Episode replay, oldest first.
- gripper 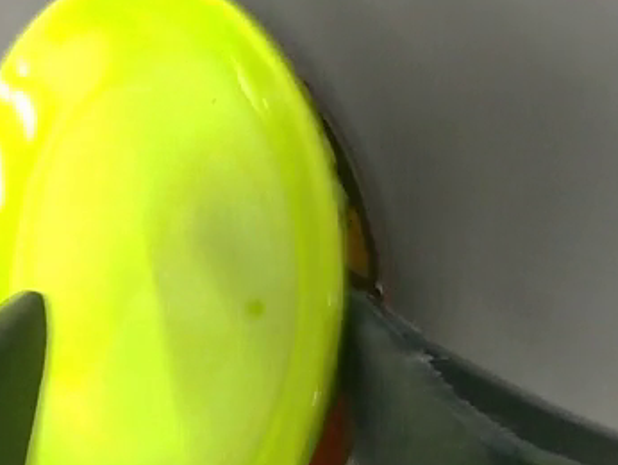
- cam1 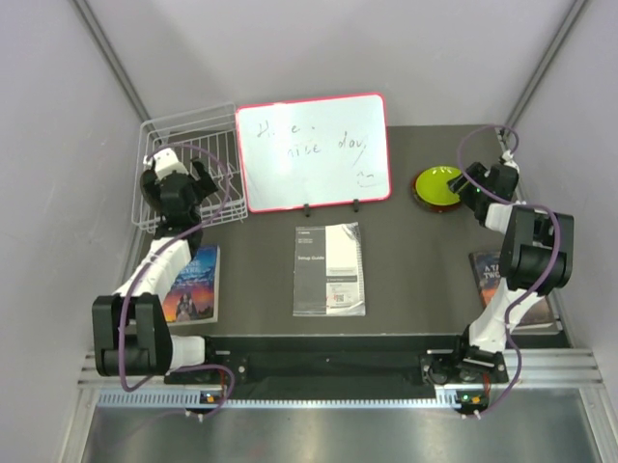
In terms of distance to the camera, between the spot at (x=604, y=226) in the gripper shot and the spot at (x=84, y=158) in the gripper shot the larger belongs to the spot at (x=84, y=158) in the gripper shot.
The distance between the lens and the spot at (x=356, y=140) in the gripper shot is 6.8 inches.
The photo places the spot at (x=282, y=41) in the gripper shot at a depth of 7.1 inches.
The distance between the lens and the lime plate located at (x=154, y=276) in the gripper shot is 6.8 inches.
